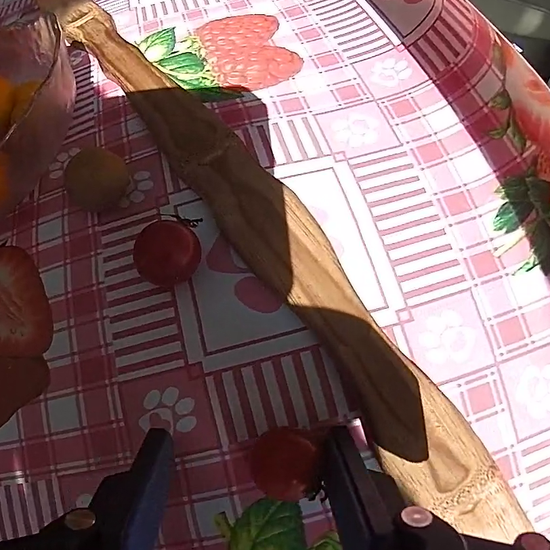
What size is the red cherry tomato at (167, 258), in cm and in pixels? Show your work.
Physical span ≈ 2.3 cm
Edges: (167, 219), (167, 286)
Apparent span = 286 - 219 = 67 px
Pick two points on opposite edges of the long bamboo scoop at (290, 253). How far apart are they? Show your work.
Physical span ≈ 2.8 cm
Edges: (258, 277), (321, 230)
Apparent span = √((321 - 258)² + (277 - 230)²) = 79 px
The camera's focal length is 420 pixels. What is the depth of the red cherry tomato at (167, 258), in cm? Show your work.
Depth = focal length · physical span / apparent span = 420 · 2.3 / 67 = 14.4 cm
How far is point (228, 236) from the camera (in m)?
0.148
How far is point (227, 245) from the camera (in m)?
0.153
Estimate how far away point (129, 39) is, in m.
0.198
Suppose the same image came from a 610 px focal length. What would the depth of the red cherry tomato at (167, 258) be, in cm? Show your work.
Depth = focal length · physical span / apparent span = 610 · 2.3 / 67 = 20.9 cm
